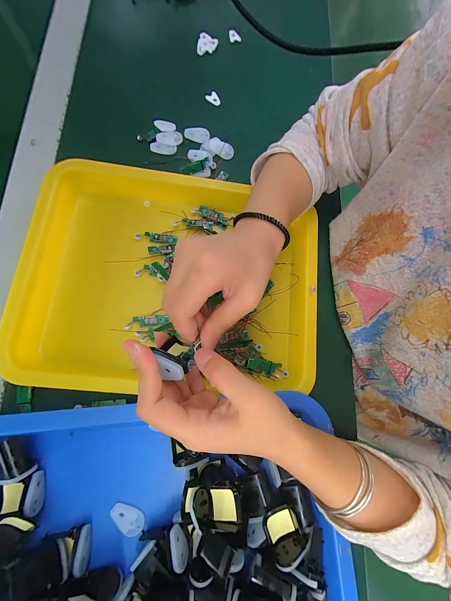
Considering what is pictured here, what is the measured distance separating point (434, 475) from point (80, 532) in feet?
1.116

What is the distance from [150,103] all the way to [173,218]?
0.723 ft

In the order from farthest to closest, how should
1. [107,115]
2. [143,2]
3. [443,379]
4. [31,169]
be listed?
1. [143,2]
2. [107,115]
3. [31,169]
4. [443,379]

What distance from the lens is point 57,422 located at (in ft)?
0.705

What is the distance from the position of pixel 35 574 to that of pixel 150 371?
0.788 ft

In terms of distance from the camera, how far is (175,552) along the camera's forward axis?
198 mm

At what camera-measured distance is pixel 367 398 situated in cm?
30.7

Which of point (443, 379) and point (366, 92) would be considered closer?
point (443, 379)

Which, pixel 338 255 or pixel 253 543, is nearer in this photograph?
pixel 253 543

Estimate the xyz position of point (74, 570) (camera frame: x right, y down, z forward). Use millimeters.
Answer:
(-134, 243, 199)

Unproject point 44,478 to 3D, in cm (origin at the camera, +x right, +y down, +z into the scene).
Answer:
(-18.0, 17.9, 22.8)

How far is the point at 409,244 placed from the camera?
20.0 cm

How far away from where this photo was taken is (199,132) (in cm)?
36.0

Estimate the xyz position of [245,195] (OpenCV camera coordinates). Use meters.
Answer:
(0.027, -0.133, 0.309)

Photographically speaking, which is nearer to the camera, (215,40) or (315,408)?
(315,408)

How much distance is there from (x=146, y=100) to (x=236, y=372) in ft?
1.501

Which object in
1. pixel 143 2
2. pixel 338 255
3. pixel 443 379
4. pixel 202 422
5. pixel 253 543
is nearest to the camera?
pixel 202 422

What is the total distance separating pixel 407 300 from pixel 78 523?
38.1cm

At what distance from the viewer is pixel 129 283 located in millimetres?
294

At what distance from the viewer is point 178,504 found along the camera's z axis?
0.771 ft

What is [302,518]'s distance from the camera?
0.217m

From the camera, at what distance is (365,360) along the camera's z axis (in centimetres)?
27.0

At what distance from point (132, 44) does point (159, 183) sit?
1.043ft
